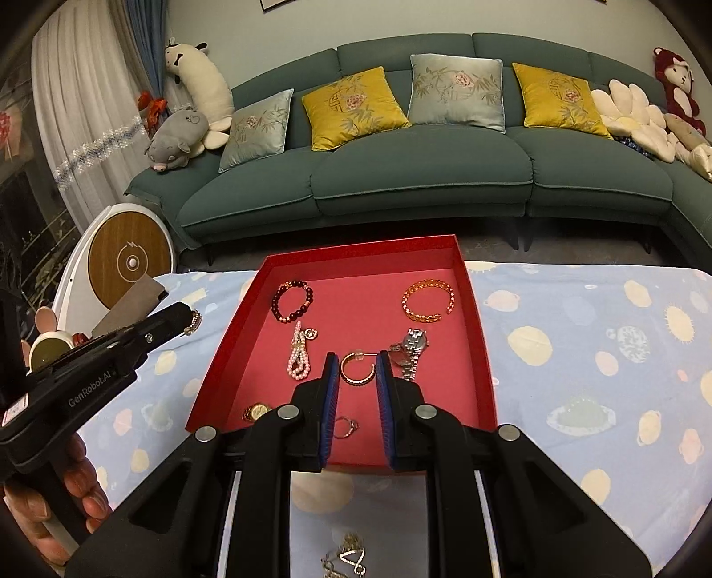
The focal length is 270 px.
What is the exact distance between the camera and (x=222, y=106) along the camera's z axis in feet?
4.17

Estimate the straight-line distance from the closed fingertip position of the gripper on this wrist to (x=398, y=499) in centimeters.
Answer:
12.3

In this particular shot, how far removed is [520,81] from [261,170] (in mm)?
1206

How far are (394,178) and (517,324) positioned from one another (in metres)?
0.63

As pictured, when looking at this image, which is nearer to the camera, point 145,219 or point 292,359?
point 292,359

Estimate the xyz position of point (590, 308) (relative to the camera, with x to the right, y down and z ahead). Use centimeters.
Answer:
(26.2, 2.3, 22.2)

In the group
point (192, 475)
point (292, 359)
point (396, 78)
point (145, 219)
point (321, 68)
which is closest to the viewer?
point (192, 475)

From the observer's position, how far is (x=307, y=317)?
31.5 cm

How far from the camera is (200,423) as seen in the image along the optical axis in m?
0.19

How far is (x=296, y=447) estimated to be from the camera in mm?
65

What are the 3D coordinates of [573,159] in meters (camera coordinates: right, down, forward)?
(0.673, -0.400, 0.574)

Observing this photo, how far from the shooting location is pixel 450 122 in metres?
0.91

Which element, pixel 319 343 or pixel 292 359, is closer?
pixel 292 359

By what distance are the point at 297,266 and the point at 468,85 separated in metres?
1.05

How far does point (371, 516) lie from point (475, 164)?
2.679 ft

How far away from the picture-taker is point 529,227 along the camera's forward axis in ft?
2.69

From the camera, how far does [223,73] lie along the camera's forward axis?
4.008 ft

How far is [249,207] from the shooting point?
3.002 ft

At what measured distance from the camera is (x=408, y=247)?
12.24 inches

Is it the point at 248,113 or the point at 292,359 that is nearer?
the point at 292,359

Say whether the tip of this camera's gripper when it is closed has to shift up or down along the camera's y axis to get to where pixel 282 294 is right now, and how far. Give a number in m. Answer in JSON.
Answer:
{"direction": "up", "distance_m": 0.029}

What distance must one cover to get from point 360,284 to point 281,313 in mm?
103

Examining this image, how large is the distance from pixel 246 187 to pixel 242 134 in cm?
45.9

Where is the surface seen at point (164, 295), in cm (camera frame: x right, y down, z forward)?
(-37.7, 1.4, 44.5)

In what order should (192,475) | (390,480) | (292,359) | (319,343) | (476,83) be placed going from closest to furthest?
(192,475), (390,480), (292,359), (319,343), (476,83)

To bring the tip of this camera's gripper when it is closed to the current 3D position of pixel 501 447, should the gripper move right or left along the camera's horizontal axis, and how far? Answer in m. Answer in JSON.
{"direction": "right", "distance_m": 0.037}

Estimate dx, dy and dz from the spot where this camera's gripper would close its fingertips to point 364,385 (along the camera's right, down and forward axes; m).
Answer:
(0.007, 0.051, 0.107)
